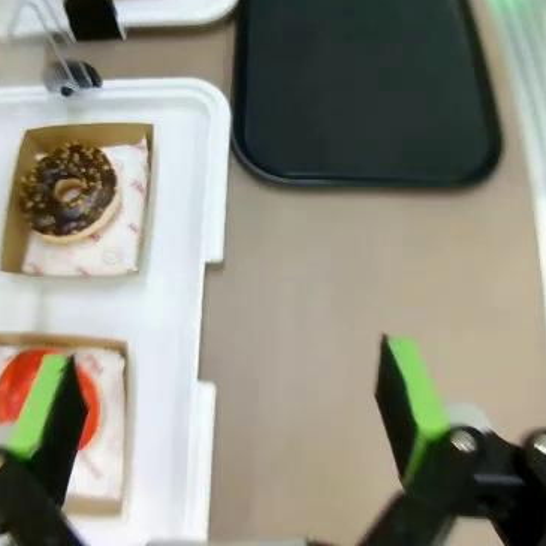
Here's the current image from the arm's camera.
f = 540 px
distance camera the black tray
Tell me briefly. 51.6 cm, roughly.
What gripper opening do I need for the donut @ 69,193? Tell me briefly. 8.8 cm or so.
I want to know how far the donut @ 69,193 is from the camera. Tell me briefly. Maybe 48.3 cm.
